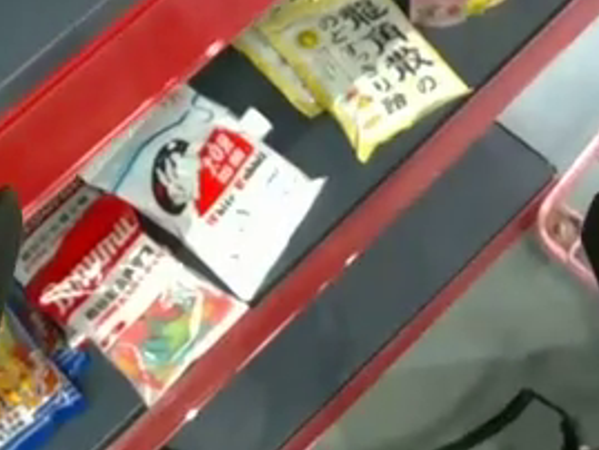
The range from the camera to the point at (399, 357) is 44.5 in.
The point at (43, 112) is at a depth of 11.5 in.
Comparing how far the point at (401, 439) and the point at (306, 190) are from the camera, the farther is the point at (401, 439).
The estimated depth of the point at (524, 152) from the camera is 43.9 in.
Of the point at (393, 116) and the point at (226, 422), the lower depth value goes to the point at (393, 116).
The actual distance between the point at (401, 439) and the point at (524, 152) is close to 18.4 in.
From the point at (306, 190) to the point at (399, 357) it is 20.3 in.
